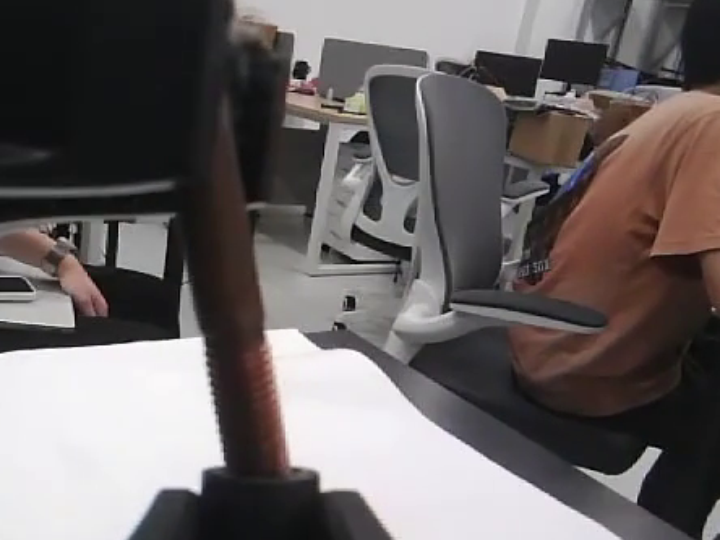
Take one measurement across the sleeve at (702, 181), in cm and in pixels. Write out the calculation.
Physical size ≈ 20.1 cm
Edge pixels: (701, 119), (704, 252)
Size in the image = √((704 - 701)² + (252 - 119)²) = 133 px
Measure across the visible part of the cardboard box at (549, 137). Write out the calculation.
Physical size ≈ 20.0 cm
Edge pixels: (543, 165), (555, 111)
Size in the image = √((555 - 543)² + (165 - 111)²) = 55 px
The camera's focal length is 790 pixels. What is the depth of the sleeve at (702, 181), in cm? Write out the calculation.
Depth = focal length × physical size / size in the image = 790 × 20.1 / 133 = 119.4 cm
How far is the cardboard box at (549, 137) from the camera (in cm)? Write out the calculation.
Depth = focal length × physical size / size in the image = 790 × 20.0 / 55 = 287.3 cm
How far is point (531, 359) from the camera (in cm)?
146.0
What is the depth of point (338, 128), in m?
3.446
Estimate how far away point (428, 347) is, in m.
1.670
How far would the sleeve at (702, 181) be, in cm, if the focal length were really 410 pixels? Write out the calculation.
Depth = focal length × physical size / size in the image = 410 × 20.1 / 133 = 62.0 cm
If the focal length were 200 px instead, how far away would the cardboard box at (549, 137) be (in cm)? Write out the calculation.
Depth = focal length × physical size / size in the image = 200 × 20.0 / 55 = 72.7 cm
